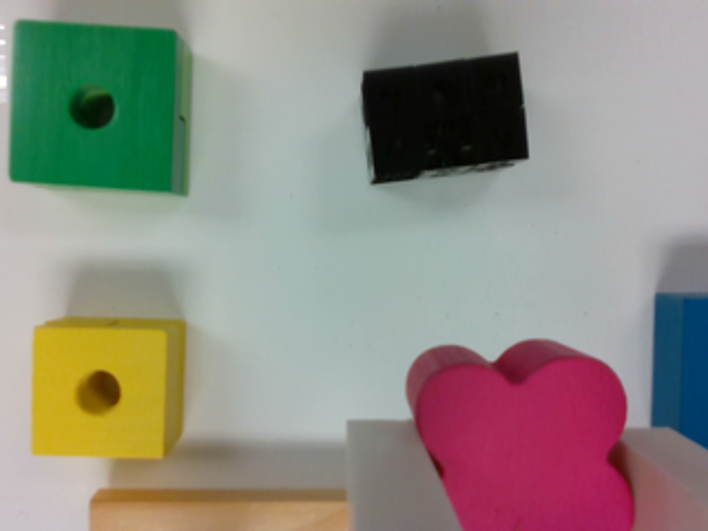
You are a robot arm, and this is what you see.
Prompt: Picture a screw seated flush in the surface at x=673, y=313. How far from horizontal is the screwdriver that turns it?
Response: 2°.

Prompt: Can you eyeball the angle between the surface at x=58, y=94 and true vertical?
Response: 89°.

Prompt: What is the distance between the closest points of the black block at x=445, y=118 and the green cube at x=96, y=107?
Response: 0.069 m.

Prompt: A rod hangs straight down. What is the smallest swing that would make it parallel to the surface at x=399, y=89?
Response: 80°.

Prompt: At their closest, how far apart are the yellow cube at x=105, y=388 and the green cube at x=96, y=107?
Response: 0.051 m.

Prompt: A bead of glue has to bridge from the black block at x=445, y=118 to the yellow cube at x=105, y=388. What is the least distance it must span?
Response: 0.096 m.

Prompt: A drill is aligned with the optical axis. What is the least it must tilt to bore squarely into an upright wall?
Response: 87°.

